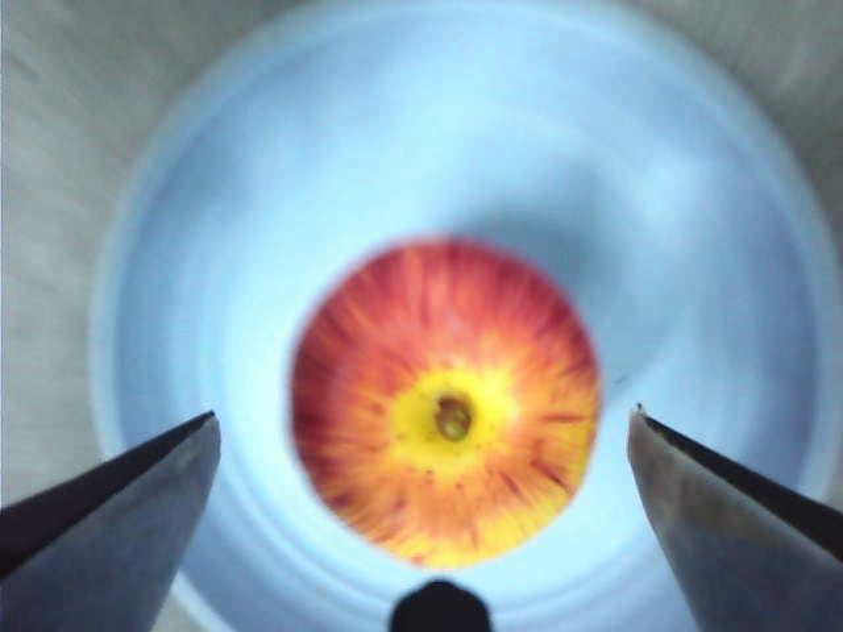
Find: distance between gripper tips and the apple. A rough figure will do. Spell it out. Two centimetres
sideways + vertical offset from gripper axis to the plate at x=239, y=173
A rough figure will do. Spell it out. Left: six centimetres, up: five centimetres
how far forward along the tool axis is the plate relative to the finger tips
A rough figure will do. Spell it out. Eight centimetres
